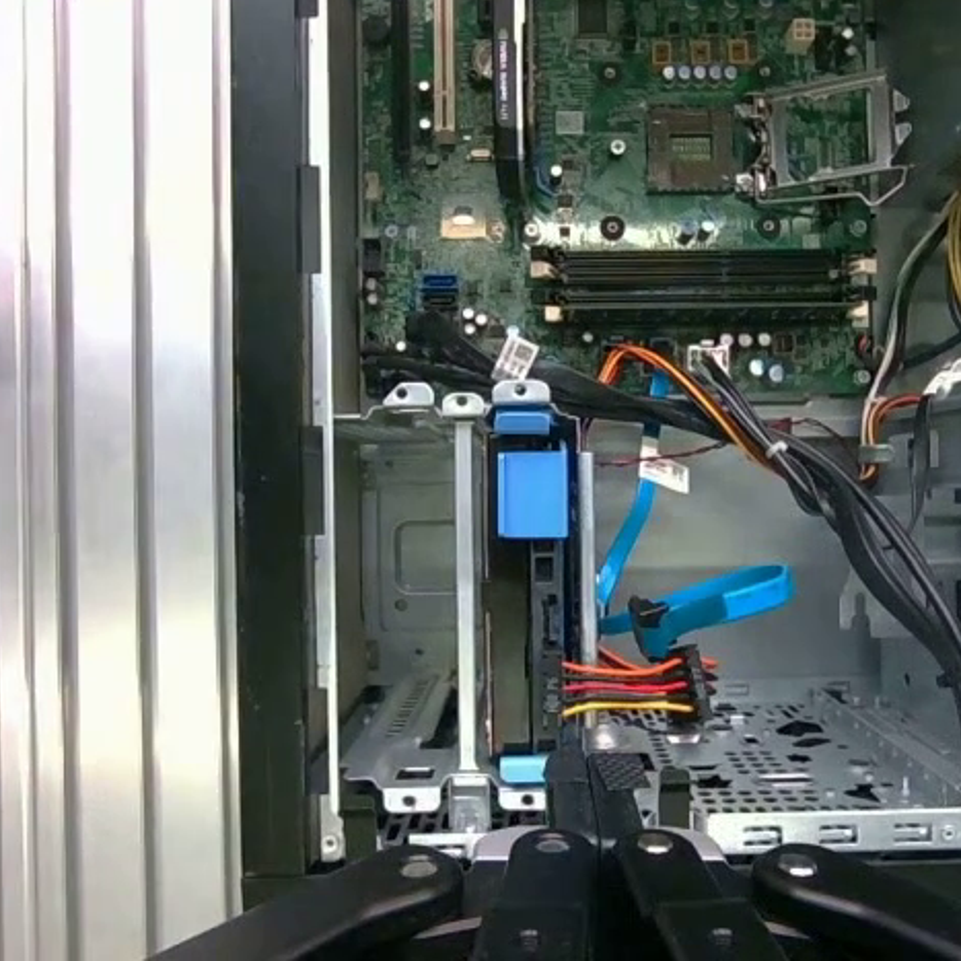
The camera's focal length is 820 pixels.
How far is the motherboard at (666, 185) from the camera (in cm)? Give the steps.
Physical span ≈ 23.7 cm
Edge pixels: (362, 182), (864, 187)
Span in pixels = √((864 - 362)² + (187 - 182)²) = 502 px
Distance from the camera = focal length · physical span / span in pixels = 820 · 23.7 / 502 = 38.7 cm
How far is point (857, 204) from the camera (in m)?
0.39
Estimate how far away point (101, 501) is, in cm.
40.7
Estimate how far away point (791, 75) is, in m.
0.39
